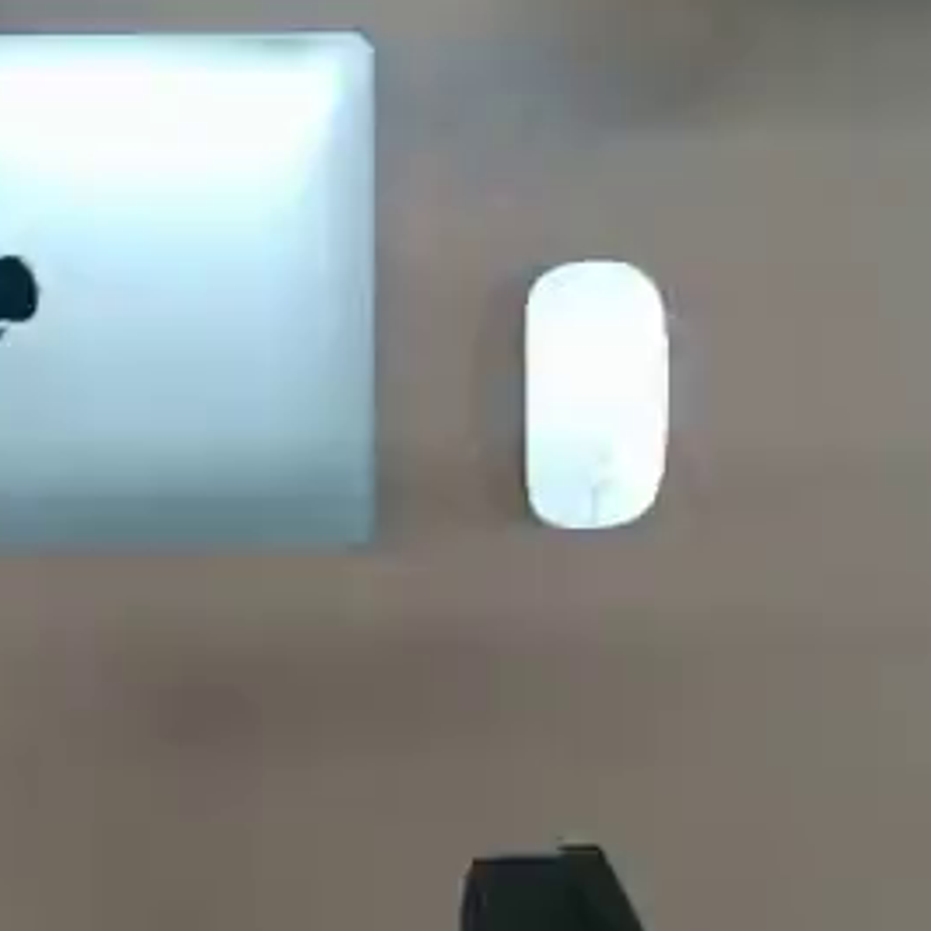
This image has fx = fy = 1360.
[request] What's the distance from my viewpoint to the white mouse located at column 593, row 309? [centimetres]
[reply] approximately 56.0 cm
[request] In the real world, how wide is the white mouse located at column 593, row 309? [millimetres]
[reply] approximately 59 mm
